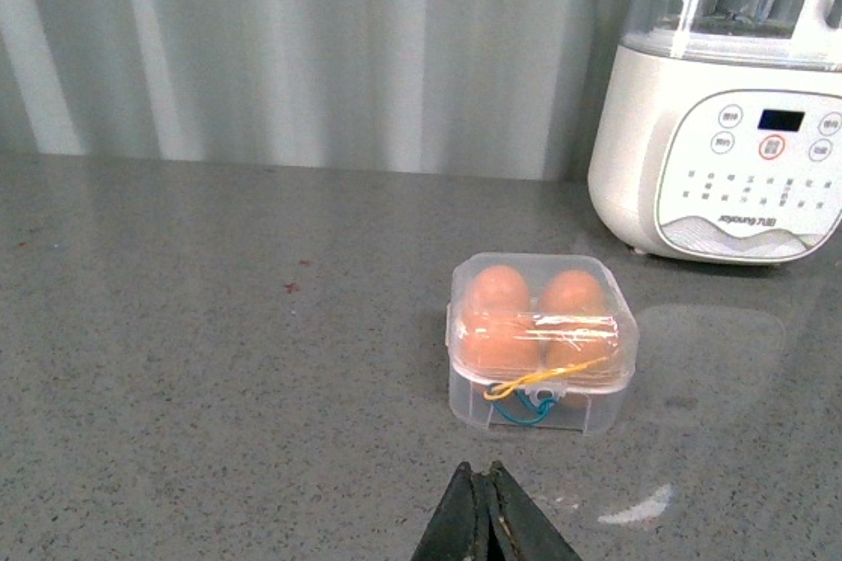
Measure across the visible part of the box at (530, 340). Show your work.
True size ~ 9.7 cm
Edge pixels: (447, 336), (635, 347)
Size in the image = sqrt((635 - 447)**2 + (347 - 336)**2) = 188 px
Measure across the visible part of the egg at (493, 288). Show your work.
True size ~ 3.6 cm
Edge pixels: (468, 288), (528, 288)
Size in the image = 528 - 468 = 60 px
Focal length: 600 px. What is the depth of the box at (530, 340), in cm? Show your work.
Distance from the camera = focal length * true size / size in the image = 600 * 9.7 / 188 = 31.0 cm
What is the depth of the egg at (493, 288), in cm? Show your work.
Distance from the camera = focal length * true size / size in the image = 600 * 3.6 / 60 = 36.0 cm
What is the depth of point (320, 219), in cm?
59.2
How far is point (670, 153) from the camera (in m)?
0.456
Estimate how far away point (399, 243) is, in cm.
54.5
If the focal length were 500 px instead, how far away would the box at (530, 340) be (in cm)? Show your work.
Distance from the camera = focal length * true size / size in the image = 500 * 9.7 / 188 = 25.8 cm
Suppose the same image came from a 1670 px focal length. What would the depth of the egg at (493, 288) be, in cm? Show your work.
Distance from the camera = focal length * true size / size in the image = 1670 * 3.6 / 60 = 100.2 cm
